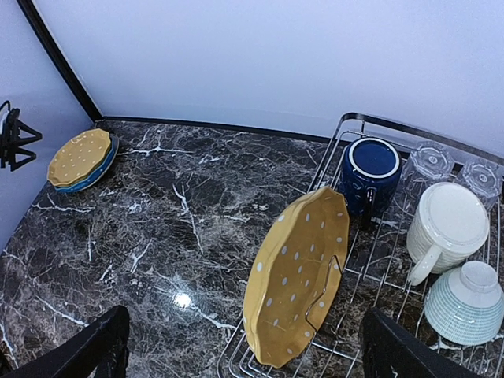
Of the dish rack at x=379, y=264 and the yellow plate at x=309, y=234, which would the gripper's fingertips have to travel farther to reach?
the dish rack
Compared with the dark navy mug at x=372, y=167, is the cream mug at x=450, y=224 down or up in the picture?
down
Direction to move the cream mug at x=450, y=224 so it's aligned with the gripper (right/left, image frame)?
left
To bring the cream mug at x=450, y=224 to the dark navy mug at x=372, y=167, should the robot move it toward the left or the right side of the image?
left
